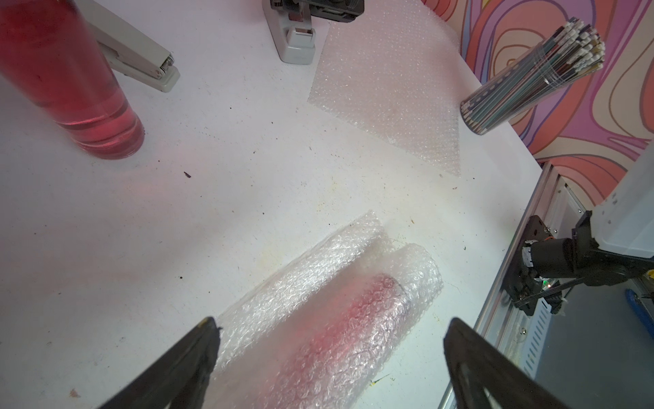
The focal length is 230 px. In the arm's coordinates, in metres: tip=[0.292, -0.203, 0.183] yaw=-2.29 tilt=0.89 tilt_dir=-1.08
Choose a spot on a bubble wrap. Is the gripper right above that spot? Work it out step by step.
Bubble wrap: pixel (387, 77)
Going straight down, the gripper lands at: (264, 307)
Offset right in the image ~ 0.185 m
Offset up in the image ~ 0.355 m
Image right, in the arm's axes = (cos(yaw), sin(yaw)) = (cos(-2.29), sin(-2.29)) = (-0.659, -0.752)
Image up, in the arm's axes = (-sin(yaw), cos(yaw)) = (0.752, -0.659)
Move = offset right * image right + offset up * image up = 0.185 * (-0.659, -0.752) + 0.355 * (0.752, -0.659) = (0.145, -0.373) m
New position = tip + move = (0.292, -0.203) + (0.145, -0.373) = (0.437, -0.576) m
Length of the move = sqrt(0.145**2 + (-0.373)**2) = 0.400 m
Lined up (within 0.02 m)? 0.400 >= 0.02, so no
